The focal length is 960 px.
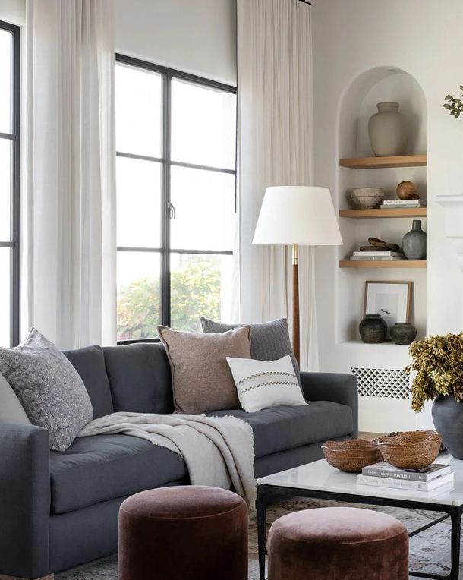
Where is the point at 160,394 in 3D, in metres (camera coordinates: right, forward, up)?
(-0.36, 4.91, -0.54)

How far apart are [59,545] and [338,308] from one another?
4.16 meters

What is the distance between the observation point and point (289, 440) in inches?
187

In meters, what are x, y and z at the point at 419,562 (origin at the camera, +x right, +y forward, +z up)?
(0.72, 3.69, -1.05)

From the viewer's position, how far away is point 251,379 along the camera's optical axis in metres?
4.97

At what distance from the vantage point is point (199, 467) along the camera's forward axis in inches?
162

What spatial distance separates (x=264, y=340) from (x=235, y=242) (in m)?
1.23

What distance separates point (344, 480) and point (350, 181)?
424cm

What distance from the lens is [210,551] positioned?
109 inches

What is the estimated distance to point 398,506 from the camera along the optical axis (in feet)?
10.6

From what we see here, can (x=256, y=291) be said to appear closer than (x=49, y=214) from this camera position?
No

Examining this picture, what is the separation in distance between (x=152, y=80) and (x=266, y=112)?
3.31 feet

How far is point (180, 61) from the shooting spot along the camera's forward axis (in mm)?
6034

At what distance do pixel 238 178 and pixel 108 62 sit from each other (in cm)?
151

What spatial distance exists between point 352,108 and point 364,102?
148mm

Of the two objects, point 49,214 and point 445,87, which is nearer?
point 49,214

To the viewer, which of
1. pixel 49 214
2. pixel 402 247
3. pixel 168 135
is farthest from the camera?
pixel 402 247

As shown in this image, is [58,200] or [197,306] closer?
[58,200]

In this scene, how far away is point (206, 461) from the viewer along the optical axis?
4.16 metres

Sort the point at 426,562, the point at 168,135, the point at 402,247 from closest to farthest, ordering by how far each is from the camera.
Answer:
the point at 426,562 → the point at 168,135 → the point at 402,247

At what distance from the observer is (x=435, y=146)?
6.73 m

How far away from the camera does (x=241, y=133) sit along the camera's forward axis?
647cm

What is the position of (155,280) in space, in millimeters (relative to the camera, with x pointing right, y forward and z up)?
(-476, 5971, 59)
